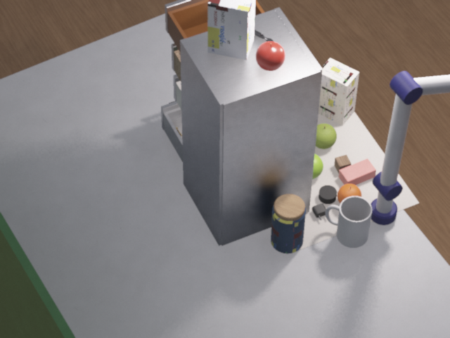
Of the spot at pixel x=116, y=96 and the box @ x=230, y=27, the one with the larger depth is the spot at pixel x=116, y=96.
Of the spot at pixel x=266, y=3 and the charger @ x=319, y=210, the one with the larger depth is the spot at pixel x=266, y=3.
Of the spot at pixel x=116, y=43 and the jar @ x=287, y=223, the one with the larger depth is the spot at pixel x=116, y=43.
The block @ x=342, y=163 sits 3.73 m from the camera.
